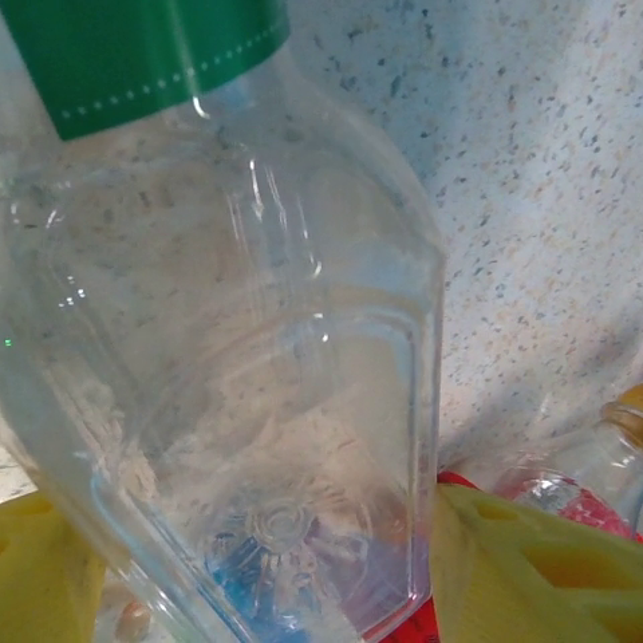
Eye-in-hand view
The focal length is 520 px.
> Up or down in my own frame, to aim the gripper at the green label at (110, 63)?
Up.
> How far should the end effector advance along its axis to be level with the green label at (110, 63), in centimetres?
2.0cm.
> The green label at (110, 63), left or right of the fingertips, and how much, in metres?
Left 0.024m.
